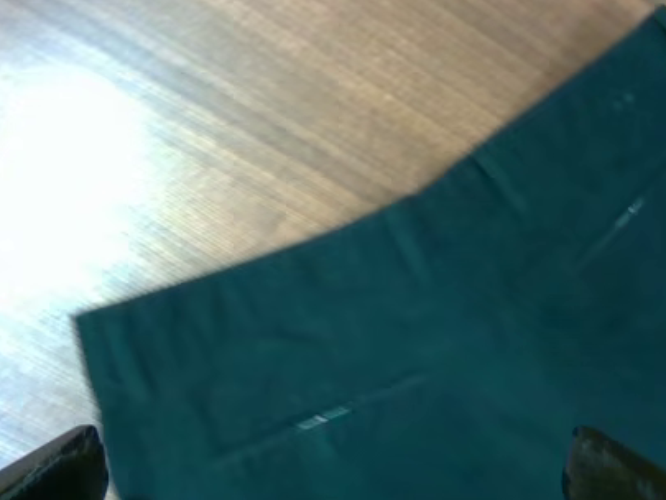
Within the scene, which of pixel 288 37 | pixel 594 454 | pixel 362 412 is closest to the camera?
pixel 594 454

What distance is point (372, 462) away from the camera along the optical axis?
0.980 ft

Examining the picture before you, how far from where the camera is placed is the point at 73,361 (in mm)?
276

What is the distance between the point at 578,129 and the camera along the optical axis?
36.1 cm

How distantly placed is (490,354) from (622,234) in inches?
4.90

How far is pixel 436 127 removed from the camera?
0.338 m

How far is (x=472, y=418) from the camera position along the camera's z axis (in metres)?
0.313

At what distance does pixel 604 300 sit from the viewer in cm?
34.2

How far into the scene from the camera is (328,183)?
318 mm

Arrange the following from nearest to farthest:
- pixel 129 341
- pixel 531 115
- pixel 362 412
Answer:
pixel 129 341
pixel 362 412
pixel 531 115

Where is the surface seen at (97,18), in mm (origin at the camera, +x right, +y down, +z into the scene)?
(-133, -130, 305)

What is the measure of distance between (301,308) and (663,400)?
9.63 inches

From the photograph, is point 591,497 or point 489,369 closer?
point 591,497

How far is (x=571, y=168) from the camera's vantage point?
13.99 inches

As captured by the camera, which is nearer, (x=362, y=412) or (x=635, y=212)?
(x=362, y=412)

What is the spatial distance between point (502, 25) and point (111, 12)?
0.246m

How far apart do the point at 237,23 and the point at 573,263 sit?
257mm

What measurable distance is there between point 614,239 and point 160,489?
314 mm

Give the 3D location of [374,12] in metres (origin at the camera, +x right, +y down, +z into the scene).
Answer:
(0.026, -0.150, 0.340)

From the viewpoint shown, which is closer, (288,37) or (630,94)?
(288,37)

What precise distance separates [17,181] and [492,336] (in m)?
0.282

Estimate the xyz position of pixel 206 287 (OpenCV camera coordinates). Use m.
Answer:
(-0.070, 0.021, 0.295)

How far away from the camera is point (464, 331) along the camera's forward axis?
32.1 cm
